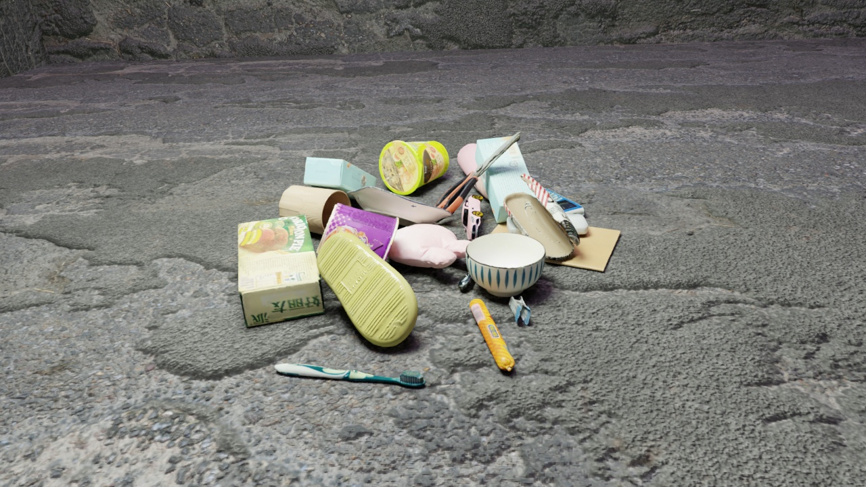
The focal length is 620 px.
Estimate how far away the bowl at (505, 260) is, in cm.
91.4
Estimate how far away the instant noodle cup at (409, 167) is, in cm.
130.4
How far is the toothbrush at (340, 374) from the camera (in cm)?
75.0
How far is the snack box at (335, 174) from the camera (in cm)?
118.7
